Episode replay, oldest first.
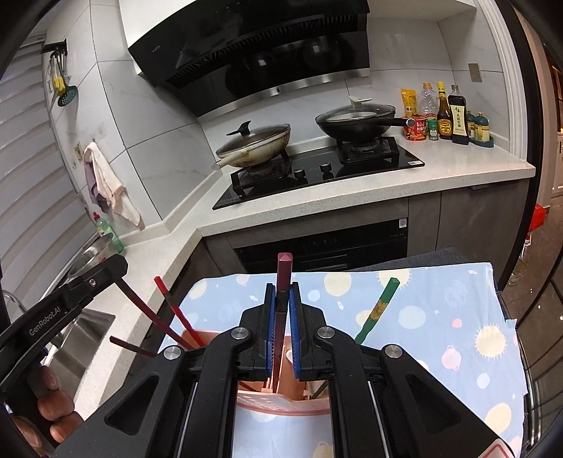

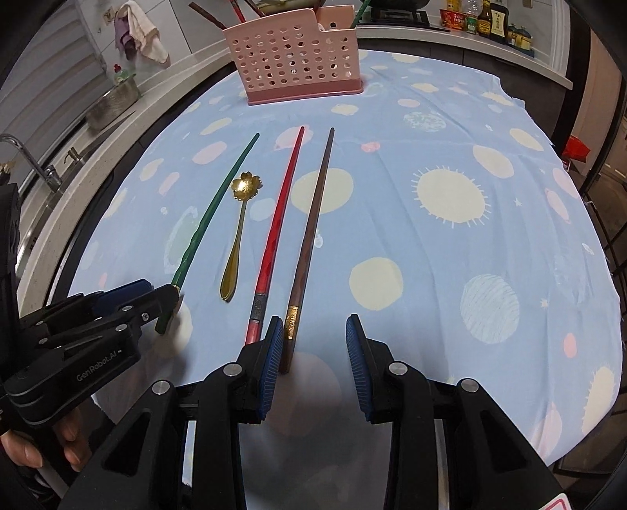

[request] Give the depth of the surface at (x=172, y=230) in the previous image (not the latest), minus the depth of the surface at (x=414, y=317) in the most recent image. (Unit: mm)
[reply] 616
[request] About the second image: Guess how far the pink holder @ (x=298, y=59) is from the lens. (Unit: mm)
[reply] 248
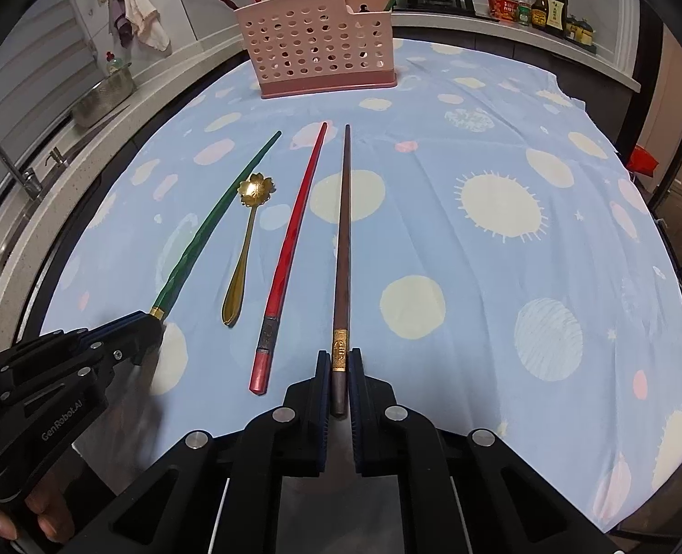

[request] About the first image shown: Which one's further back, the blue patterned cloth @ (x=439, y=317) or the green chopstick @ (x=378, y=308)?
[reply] blue patterned cloth
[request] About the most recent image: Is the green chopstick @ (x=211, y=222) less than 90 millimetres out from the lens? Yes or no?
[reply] no
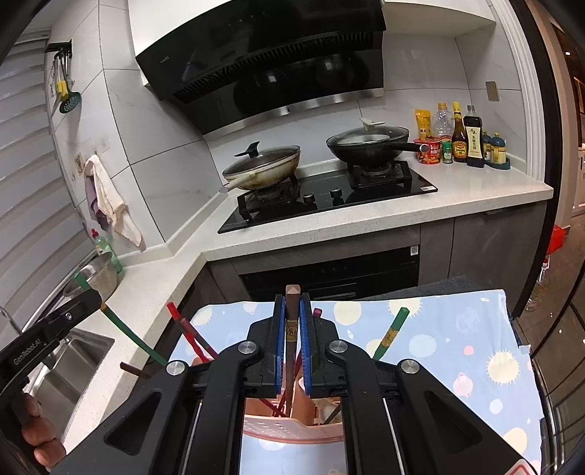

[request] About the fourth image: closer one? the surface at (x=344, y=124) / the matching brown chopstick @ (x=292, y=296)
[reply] matching brown chopstick @ (x=292, y=296)
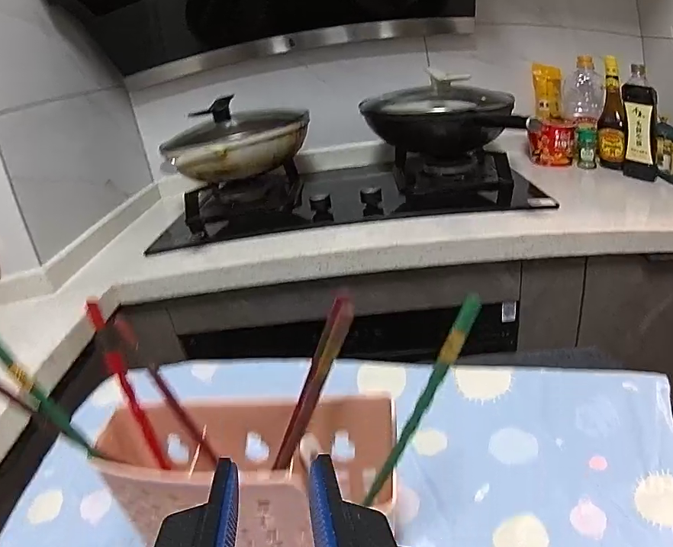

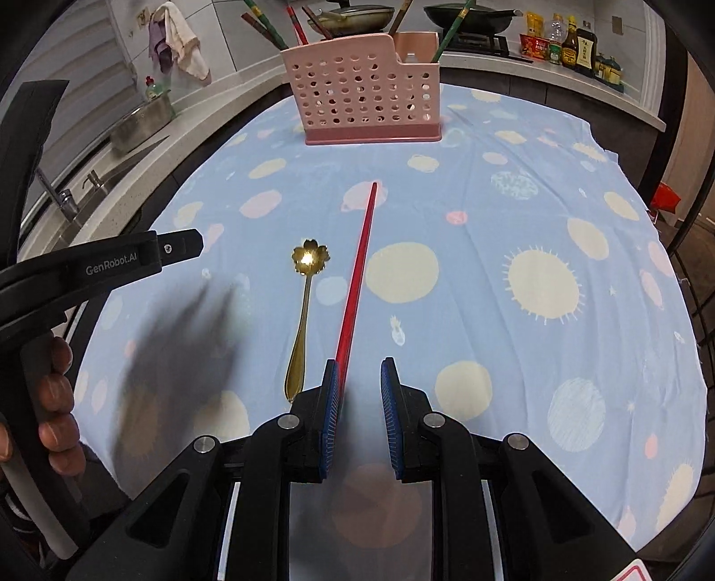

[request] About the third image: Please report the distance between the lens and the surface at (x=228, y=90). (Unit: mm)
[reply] 383
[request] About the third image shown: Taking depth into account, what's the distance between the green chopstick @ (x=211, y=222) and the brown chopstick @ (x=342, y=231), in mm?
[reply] 104
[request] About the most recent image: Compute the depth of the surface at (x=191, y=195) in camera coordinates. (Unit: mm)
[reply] 328
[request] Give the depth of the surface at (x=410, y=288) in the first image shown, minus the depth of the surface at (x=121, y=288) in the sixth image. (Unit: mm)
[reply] 87
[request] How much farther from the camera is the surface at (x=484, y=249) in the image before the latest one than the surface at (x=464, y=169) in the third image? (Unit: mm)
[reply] 515
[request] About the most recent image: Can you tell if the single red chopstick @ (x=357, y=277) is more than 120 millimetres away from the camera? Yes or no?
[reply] yes
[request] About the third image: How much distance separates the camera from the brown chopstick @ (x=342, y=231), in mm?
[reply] 169
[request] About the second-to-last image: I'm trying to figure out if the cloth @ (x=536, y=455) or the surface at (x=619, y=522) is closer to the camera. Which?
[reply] surface at (x=619, y=522)
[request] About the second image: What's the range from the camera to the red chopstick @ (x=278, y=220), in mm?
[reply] 183
